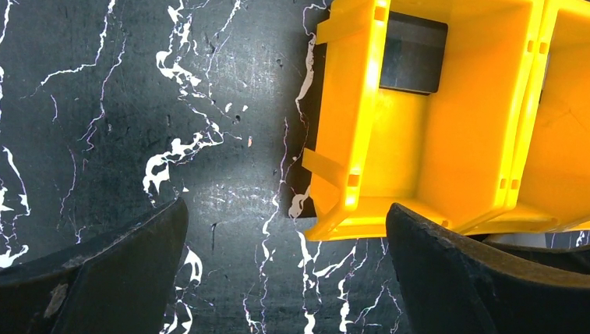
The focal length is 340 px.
**Question:** Is pixel (405, 200) nearer the camera than pixel (118, 118), or is it the reverse? Answer in a sentence.
**Answer:** Of pixel (405, 200) and pixel (118, 118), the one in front from the camera's view is pixel (118, 118).

**Question:** Which one is more distant from the lens: pixel (415, 249) or pixel (287, 332)? Answer in a sentence.
**Answer:** Between pixel (287, 332) and pixel (415, 249), the one that lies farther from the camera is pixel (287, 332).

**Question:** Depth reading at pixel (266, 248)? Answer in a sentence.
**Answer:** The picture puts pixel (266, 248) at a depth of 26.4 centimeters.

**Question:** Could you estimate how far pixel (83, 7) is from the camera? Answer in a sentence.
**Answer:** The picture puts pixel (83, 7) at a depth of 19.6 centimeters.

**Question:** the depth at pixel (283, 33)? Answer in a sentence.
**Answer:** Looking through the camera, pixel (283, 33) is about 23.7 centimeters away.

**Question:** What distance is there between pixel (415, 249) and pixel (266, 248)? Answer in a sentence.
**Answer:** distance from pixel (415, 249) to pixel (266, 248) is roughly 16.6 centimeters

